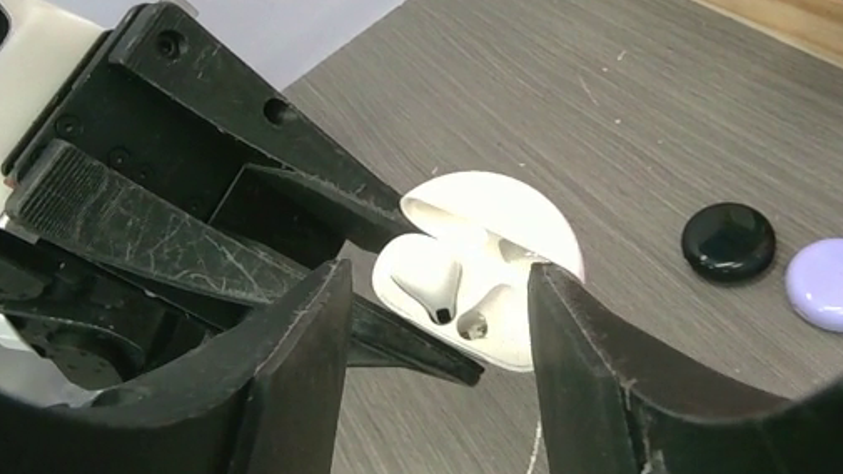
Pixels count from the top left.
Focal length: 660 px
If the gripper's fingertips can go 33 millimetres, is the charging case at (x=499, y=227) too far away to reach in a straight line? True or false?
False
What displacement of the white earbud at (x=426, y=272), in camera-frame left/right, up/down and forward/back, would make it coincide with the charging case at (x=499, y=227)?
Right: 17 millimetres; up: 11 millimetres; back: 7 millimetres
